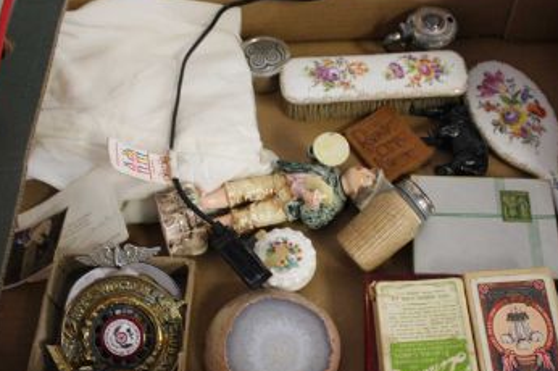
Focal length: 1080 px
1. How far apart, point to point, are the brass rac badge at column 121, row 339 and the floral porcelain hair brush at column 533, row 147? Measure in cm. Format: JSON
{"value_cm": 33.5}
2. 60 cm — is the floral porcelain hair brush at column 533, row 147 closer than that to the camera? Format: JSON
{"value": false}
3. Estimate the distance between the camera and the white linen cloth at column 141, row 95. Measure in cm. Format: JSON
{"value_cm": 77.9}
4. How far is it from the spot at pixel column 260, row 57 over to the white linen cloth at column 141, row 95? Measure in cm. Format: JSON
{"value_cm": 10.2}
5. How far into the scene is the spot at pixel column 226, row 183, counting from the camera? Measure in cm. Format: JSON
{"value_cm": 76.5}
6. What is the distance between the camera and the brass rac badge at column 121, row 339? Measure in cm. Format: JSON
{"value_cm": 70.9}
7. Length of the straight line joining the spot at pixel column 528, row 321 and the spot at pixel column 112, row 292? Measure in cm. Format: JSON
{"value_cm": 27.6}
